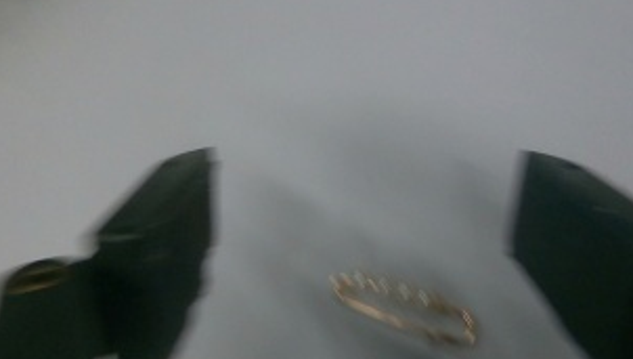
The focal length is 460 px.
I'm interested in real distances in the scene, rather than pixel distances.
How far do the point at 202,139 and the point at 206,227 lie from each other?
0.269 ft

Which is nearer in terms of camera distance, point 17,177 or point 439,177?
point 439,177

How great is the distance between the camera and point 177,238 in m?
0.073

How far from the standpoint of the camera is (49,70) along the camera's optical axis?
195 mm

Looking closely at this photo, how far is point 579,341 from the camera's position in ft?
0.249

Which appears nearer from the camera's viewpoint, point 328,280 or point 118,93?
point 328,280

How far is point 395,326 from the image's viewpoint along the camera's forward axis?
126 millimetres

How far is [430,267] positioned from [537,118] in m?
0.064

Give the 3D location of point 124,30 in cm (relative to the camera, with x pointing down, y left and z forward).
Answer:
(-6.7, 8.6, 20.1)

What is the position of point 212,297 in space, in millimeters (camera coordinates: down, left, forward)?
(34, 31, 136)

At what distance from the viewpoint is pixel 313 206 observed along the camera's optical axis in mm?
146

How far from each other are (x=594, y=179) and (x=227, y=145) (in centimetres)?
11.6

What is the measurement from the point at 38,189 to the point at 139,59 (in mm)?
65

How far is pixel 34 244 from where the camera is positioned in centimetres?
15.3

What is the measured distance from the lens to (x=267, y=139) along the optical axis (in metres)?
0.161

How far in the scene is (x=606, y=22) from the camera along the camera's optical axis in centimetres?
16.7

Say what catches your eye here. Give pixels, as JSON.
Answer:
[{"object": "small gold bracelet", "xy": [405, 309]}]
